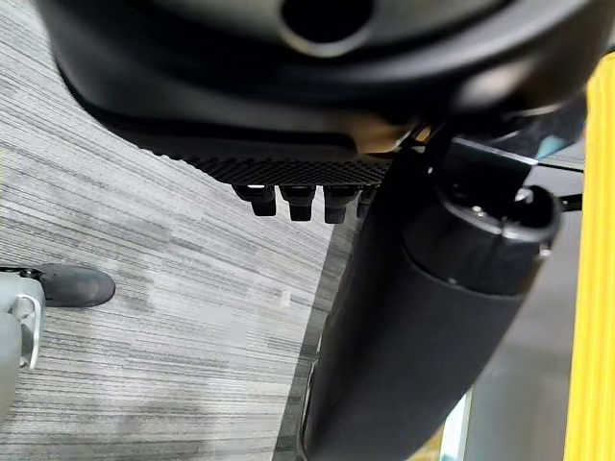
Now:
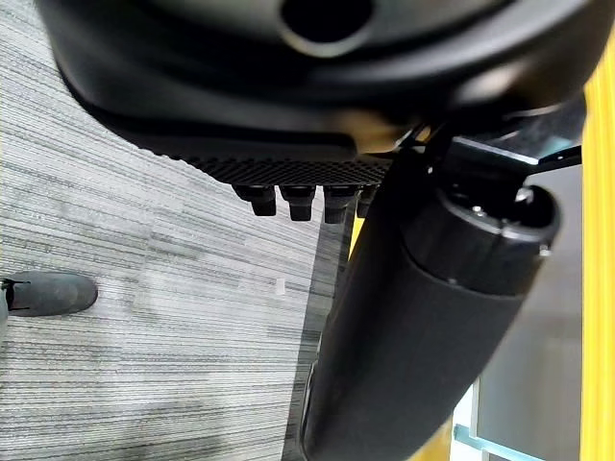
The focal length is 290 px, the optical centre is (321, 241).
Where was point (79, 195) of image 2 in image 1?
[109, 196]
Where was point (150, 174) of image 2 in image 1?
[176, 182]
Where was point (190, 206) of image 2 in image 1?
[209, 214]
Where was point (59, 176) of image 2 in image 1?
[92, 176]
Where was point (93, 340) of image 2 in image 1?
[105, 334]
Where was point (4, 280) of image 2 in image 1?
[32, 270]
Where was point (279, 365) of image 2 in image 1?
[276, 376]
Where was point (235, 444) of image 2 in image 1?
[227, 450]
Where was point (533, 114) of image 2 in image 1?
on the gripper
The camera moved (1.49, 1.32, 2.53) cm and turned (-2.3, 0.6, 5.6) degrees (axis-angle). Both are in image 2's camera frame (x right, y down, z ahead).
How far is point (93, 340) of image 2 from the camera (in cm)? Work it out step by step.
Match in image 1: (105, 334)
Lens distortion: small
Without the rotation = (105, 334) rotated by (2.3, -0.6, -5.6) degrees = (113, 343)
Parallax in x = 113 - 93 = 20 px
Pixels from centre = 113 - 321 = -208 px
Depth = (focal length * move right - pixels from centre * move ahead) / parallax = (290 * 1.49 - (-208) * 2.53) / 20 = (432.1 - (-526.24)) / 20 = 958.34 / 20 = 47.9 cm
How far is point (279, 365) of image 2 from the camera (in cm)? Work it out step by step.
Match in image 1: (276, 376)
Lens distortion: small
Without the rotation = (276, 376) rotated by (2.3, -0.6, -5.6) degrees = (286, 366)
Parallax in x = 286 - 279 = 7 px, too small to triangulate
Estimated depth ~ 68.2 cm
